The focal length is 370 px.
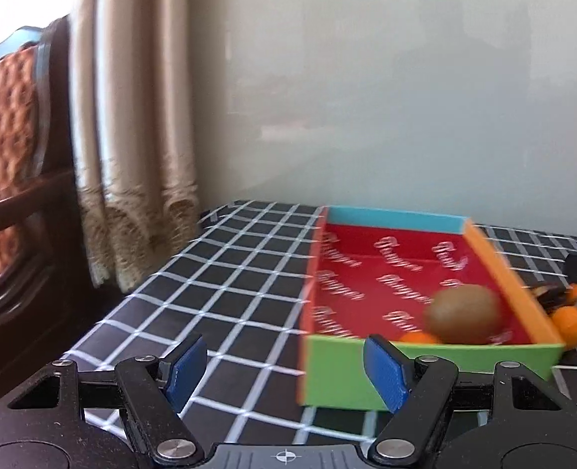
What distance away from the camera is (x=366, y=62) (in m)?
0.541

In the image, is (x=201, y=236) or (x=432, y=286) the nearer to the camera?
(x=432, y=286)

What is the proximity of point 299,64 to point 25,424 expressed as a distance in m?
0.609

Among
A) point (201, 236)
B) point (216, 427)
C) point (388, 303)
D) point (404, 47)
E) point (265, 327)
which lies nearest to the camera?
point (216, 427)

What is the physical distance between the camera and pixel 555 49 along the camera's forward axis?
1.428 ft

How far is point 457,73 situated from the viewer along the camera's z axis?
1.660 feet

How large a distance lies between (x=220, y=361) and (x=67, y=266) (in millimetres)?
524

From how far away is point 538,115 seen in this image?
48.5cm

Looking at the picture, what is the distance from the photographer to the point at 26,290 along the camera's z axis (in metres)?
0.558

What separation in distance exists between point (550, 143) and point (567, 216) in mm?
132

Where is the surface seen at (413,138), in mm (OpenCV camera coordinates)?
(199, -155, 561)

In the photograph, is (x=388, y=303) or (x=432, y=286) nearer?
(x=388, y=303)

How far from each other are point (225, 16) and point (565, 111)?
599mm

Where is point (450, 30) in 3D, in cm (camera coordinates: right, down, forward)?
(25.4, -32.3, 48.4)

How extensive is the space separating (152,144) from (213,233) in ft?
0.763

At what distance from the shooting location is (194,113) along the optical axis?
0.646 meters

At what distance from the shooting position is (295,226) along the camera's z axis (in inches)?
20.33

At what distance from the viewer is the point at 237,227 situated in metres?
0.507

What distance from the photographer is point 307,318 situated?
8.38 inches

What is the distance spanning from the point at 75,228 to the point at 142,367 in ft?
2.097

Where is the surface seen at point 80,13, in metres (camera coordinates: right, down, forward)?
(-0.333, -0.360, 0.455)

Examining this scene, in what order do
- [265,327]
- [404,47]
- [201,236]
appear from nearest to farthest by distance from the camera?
[265,327] < [201,236] < [404,47]

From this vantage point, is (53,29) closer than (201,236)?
No
